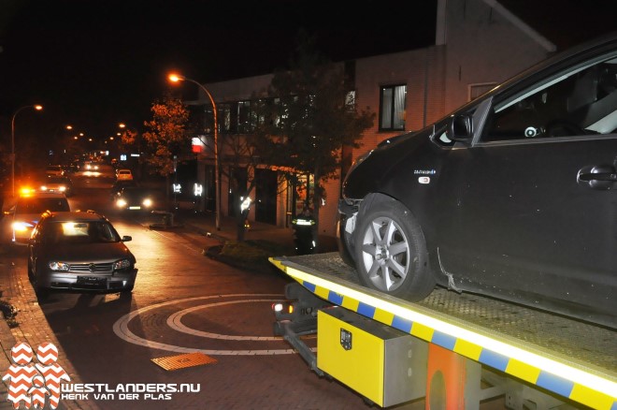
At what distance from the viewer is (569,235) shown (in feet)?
10.3

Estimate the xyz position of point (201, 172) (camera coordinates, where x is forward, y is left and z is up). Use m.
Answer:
(33.44, 5.91, 1.78)

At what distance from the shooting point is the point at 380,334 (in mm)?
4367

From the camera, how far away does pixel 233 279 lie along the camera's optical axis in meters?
13.9

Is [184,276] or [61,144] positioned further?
[61,144]

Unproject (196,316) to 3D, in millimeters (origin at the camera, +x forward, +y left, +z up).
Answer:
(10391, 1918, -1918)

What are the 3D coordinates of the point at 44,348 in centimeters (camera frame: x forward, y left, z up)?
(759, 331, -180)

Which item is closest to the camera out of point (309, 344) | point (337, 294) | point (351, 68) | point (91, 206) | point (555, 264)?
point (555, 264)

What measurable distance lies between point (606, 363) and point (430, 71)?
15.7 m

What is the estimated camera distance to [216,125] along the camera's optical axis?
73.8 feet

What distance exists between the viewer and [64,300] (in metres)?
11.3

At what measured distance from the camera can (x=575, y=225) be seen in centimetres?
311

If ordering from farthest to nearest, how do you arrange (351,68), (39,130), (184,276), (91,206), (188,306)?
(39,130) > (91,206) > (351,68) > (184,276) > (188,306)

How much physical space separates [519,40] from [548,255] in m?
13.7

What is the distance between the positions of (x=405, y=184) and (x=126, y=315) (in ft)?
24.3

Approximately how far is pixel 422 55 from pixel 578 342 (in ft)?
51.7

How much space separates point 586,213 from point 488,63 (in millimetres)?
14111

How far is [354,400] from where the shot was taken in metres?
6.91

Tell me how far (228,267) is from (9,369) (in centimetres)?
890

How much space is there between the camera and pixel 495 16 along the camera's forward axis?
16.0 meters

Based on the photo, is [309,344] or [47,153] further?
[47,153]

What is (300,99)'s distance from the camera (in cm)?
1770

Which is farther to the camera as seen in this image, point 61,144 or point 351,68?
point 61,144
